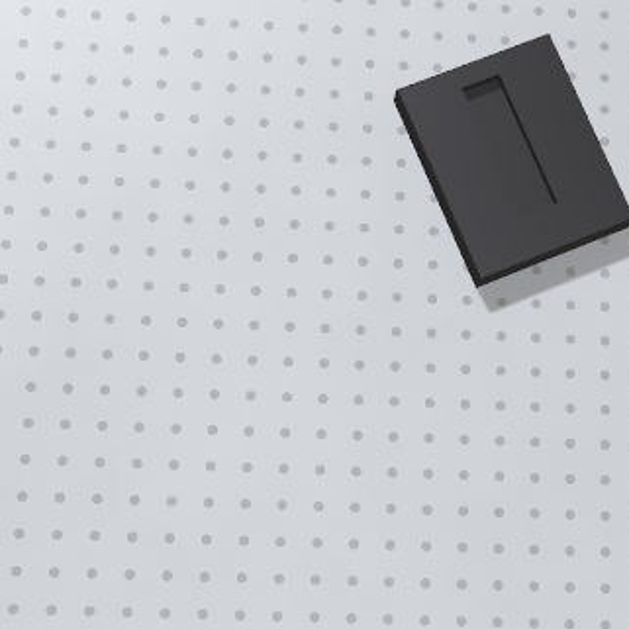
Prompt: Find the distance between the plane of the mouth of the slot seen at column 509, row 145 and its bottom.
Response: ~4 millimetres

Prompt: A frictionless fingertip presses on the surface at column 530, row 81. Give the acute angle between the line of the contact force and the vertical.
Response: ~0°

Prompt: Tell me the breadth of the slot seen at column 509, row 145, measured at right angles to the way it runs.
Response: ~12 millimetres

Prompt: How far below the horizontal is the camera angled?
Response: ~77°

